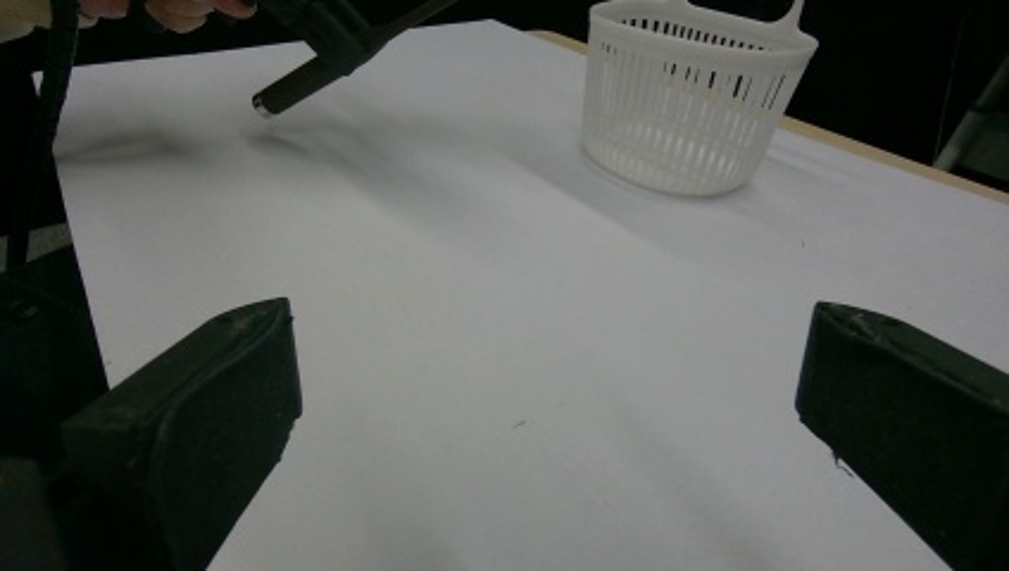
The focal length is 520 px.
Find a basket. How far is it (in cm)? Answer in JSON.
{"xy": [696, 67], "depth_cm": 28.9}
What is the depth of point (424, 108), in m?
0.445
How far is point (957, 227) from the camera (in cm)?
33.3
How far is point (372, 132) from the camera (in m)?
0.401
